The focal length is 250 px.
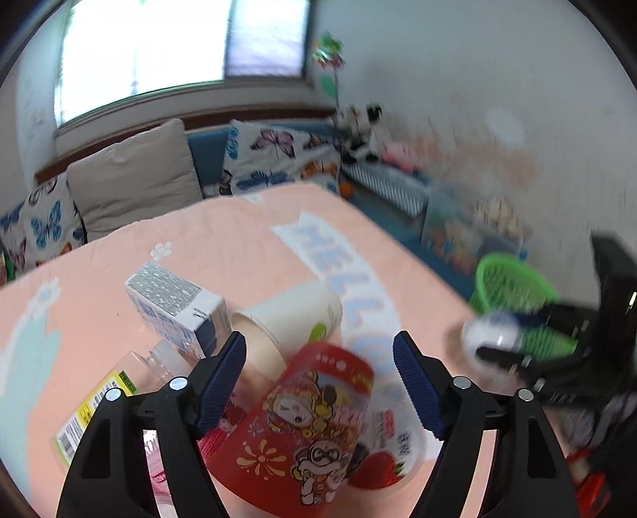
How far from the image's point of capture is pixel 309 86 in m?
1.60

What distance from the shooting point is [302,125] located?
1151 millimetres

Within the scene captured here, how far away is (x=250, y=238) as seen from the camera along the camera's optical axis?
0.36 meters

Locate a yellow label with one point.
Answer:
(85, 412)

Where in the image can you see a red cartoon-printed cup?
(315, 418)

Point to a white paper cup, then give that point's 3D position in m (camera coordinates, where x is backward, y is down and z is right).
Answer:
(295,315), at (-0.189, 0.034, -0.018)

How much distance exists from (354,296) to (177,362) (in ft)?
0.68

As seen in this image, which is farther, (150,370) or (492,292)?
(492,292)

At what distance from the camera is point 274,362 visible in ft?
0.56

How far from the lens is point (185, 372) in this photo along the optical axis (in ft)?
0.53

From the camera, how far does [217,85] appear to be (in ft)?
4.14

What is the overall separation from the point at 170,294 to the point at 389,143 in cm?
125.2

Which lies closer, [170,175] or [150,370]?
[150,370]

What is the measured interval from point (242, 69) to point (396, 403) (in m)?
2.11

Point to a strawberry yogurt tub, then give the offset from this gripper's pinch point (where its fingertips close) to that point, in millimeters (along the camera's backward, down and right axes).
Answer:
[392,442], offset (-18, 97, 58)

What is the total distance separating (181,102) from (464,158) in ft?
5.81

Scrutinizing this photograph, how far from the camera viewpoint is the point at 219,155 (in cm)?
97.8

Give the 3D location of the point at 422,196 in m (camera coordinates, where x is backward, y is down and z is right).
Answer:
(-0.935, -0.315, 0.442)

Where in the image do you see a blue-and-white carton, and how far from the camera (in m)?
[175, 303], 0.176 m

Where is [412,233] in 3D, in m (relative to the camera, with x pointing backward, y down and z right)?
(-1.016, -0.167, 0.418)

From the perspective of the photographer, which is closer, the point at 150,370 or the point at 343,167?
the point at 150,370

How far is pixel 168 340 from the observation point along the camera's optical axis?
207 mm
